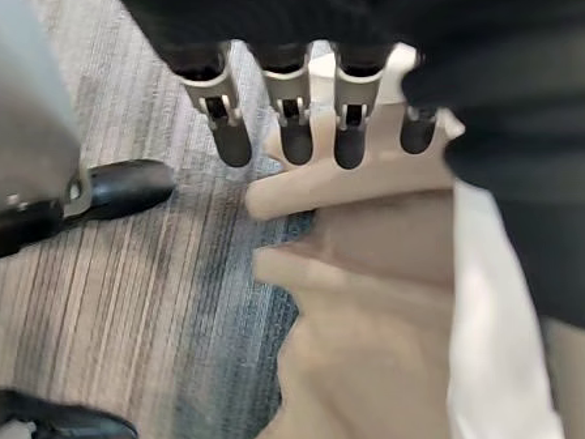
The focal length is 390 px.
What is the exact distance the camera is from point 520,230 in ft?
0.205

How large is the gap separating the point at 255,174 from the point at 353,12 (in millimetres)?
495

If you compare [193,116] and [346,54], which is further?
[193,116]

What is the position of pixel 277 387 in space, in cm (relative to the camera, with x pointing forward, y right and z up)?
(57.5, -2.0, -23.7)

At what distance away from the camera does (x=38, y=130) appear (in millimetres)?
229

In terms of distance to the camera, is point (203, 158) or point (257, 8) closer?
point (257, 8)

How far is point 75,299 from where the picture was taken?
20.24 inches

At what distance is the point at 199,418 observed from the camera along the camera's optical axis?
0.553 m

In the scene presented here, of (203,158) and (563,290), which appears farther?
(203,158)

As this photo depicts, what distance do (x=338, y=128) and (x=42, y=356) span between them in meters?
0.515

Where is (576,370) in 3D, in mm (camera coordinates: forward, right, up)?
(64, 48, -25)

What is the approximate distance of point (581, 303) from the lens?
5.9 cm

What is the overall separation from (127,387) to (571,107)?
588 millimetres

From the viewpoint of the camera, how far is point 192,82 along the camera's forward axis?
12.4 cm

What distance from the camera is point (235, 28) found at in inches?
3.19

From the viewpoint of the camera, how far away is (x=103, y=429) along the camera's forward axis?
515 millimetres
